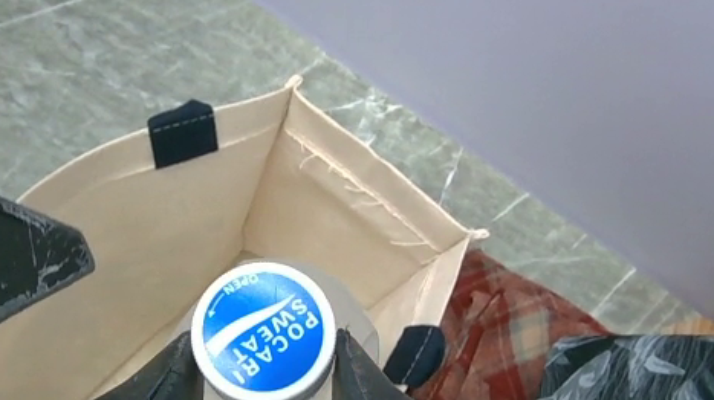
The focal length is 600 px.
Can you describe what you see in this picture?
A gripper holds a Pocari Sweat bottle by its blue and white cap over an open beige fabric bin with dark handles, which sits on a grey-green marbled surface beside some reddish plaid cloth.

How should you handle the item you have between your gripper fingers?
Keep a firm but gentle grip and keep it upright as you move it, so that it doesn't slip or get crushed.

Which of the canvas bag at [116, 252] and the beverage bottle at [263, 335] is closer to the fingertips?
the beverage bottle

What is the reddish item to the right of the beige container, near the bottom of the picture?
It is a piece of reddish plaid fabric.

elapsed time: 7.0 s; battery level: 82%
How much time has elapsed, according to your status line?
7.0 s

